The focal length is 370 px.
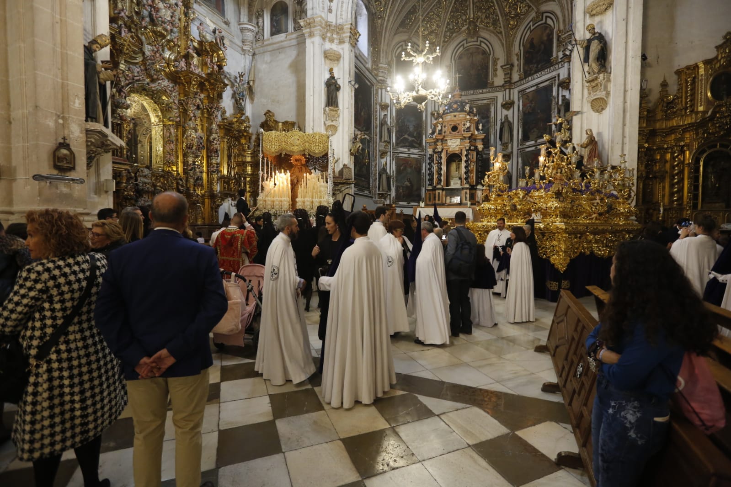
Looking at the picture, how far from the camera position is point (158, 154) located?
34.9 feet

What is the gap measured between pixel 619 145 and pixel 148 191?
12801mm

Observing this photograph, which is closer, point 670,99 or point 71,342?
point 71,342

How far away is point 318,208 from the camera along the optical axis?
716cm

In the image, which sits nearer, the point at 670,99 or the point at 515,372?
the point at 515,372

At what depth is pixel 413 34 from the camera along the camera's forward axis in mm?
21000

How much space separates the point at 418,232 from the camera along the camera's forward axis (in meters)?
5.26

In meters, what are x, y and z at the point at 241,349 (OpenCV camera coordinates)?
(-1.63, 1.40, 4.86)

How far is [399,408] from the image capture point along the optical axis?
3.34 metres

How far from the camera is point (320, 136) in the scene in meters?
13.0

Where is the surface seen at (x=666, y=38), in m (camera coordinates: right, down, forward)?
(10.20, -6.96, 12.48)

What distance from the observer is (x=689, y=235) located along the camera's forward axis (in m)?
5.84

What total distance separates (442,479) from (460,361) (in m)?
2.16

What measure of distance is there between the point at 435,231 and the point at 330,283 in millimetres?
2627

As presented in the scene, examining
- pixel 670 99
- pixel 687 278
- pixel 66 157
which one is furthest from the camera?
pixel 670 99

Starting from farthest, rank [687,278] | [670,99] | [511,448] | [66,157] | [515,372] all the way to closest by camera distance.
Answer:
[670,99], [66,157], [515,372], [511,448], [687,278]

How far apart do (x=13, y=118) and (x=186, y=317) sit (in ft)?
19.7

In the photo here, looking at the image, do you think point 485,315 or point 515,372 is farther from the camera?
point 485,315

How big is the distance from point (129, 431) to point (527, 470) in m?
3.03

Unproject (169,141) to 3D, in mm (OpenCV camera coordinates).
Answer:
(-5724, -2969, 10758)

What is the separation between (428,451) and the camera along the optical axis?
2725 mm

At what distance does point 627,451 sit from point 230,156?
13791 mm

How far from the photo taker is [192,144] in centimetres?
1141
